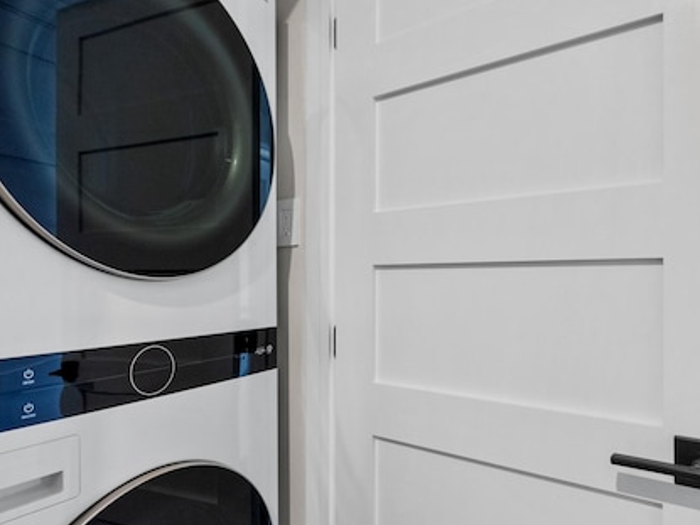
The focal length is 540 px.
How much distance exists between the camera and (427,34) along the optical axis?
1.21 m

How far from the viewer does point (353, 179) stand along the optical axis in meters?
1.36

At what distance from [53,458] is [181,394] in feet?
0.81

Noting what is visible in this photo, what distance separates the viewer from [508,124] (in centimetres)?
110

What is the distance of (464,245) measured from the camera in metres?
1.14

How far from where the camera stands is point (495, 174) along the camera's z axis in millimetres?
1109

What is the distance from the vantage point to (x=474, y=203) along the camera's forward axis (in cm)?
113

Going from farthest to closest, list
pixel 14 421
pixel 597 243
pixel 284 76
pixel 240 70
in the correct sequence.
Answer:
1. pixel 284 76
2. pixel 240 70
3. pixel 597 243
4. pixel 14 421

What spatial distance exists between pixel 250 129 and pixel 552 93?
0.63 metres

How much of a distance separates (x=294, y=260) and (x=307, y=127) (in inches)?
13.8

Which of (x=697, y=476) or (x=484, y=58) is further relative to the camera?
(x=484, y=58)

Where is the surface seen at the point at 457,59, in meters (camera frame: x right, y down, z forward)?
(0.23, -0.43, 1.16)

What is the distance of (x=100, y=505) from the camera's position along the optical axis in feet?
2.83

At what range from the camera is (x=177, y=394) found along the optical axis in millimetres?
1015

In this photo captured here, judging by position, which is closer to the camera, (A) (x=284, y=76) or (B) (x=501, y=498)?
(B) (x=501, y=498)

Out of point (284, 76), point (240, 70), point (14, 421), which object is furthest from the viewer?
point (284, 76)

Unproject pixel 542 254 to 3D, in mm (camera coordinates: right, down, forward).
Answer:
(372, -16, 1029)

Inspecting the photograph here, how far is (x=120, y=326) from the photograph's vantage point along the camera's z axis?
92cm

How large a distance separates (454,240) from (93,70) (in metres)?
0.73

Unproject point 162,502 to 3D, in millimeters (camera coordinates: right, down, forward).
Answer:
(-328, 423, 964)

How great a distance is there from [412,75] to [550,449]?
851mm

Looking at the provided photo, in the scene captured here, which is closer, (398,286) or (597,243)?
(597,243)

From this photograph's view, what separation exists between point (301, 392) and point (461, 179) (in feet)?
2.28
